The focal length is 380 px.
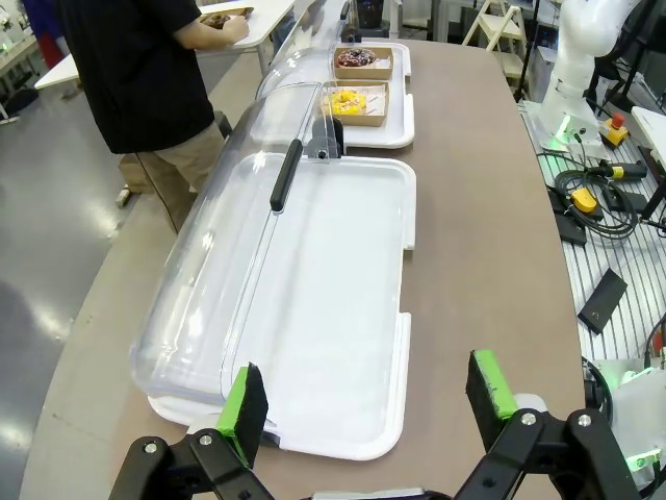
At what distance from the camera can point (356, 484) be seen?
1.173 ft

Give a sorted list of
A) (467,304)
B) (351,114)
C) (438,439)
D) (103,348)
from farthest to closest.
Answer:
1. (103,348)
2. (351,114)
3. (467,304)
4. (438,439)

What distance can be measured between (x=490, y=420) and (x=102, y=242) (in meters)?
2.159

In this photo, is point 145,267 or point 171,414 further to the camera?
point 145,267

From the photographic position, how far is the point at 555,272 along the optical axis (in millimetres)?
497

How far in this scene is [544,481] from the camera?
1.098ft

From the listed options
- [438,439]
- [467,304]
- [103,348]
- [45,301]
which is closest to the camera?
[438,439]

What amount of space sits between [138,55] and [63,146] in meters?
2.582

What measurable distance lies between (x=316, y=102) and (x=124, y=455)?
51.4 cm

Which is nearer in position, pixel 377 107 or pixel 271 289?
pixel 271 289

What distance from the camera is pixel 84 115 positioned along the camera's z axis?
2705mm

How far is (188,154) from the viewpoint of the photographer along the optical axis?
931mm

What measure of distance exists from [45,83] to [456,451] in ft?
6.333

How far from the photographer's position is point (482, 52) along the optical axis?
3.000ft

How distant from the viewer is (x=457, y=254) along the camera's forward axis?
526 millimetres

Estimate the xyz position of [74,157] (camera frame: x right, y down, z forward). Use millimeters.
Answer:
(-1958, -737, 2328)

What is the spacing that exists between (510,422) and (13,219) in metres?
3.067

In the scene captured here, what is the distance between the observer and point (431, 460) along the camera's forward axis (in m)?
0.368

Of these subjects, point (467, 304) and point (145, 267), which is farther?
point (145, 267)

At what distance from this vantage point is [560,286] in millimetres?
483

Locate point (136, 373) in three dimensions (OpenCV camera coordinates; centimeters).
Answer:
(-17.9, 10.9, 30.3)

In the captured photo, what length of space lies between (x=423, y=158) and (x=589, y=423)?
61.5cm

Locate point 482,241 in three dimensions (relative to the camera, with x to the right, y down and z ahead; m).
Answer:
(0.226, -0.021, 0.538)
